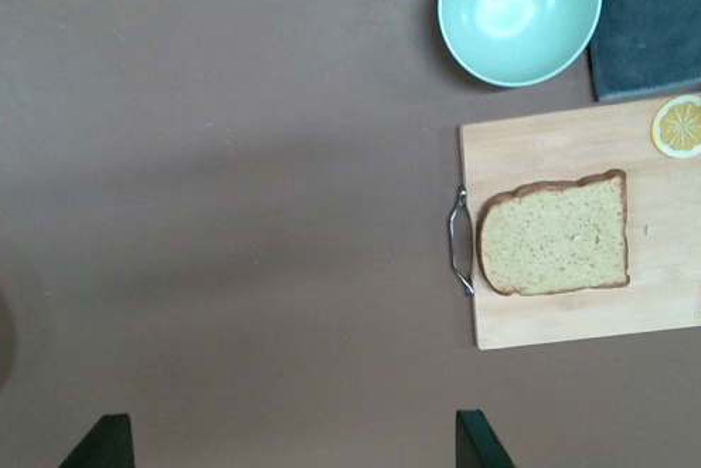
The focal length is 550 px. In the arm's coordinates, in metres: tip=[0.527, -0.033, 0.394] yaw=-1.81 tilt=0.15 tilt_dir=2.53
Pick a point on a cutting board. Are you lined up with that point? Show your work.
Cutting board: pixel (575, 143)
Going straight down, the gripper lands at: (338, 179)
Offset right in the picture ≈ 0.226 m
Offset up in the picture ≈ 0.036 m
Picture right, in the arm's axes = (cos(yaw), sin(yaw)) = (cos(-1.81), sin(-1.81)) = (-0.237, -0.972)
Picture up, in the arm's axes = (-sin(yaw), cos(yaw)) = (0.972, -0.237)
Move = offset right · picture right + offset up · picture up = 0.226 · (-0.237, -0.972) + 0.036 · (0.972, -0.237) = (-0.019, -0.228) m
Goal = tip + move = (0.527, -0.033) + (-0.019, -0.228) = (0.508, -0.261) m
Distance to move = √((-0.019)² + (-0.228)²) = 0.229 m
Lined up (within 0.02 m)? 0.229 ≥ 0.02, so no
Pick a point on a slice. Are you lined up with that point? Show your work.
Slice: pixel (550, 236)
Going straight down, the gripper lands at: (338, 179)
Offset right in the picture ≈ 0.207 m
Offset up in the picture ≈ -0.054 m
Picture right, in the arm's axes = (cos(yaw), sin(yaw)) = (cos(-1.81), sin(-1.81)) = (-0.237, -0.972)
Picture up, in the arm's axes = (-sin(yaw), cos(yaw)) = (0.972, -0.237)
Move = offset right · picture right + offset up · picture up = 0.207 · (-0.237, -0.972) + (-0.054) · (0.972, -0.237) = (-0.102, -0.188) m
Goal = tip + move = (0.527, -0.033) + (-0.102, -0.188) = (0.425, -0.221) m
Distance to move = √((-0.102)² + (-0.188)²) = 0.214 m
Lined up (within 0.02 m)? 0.214 ≥ 0.02, so no
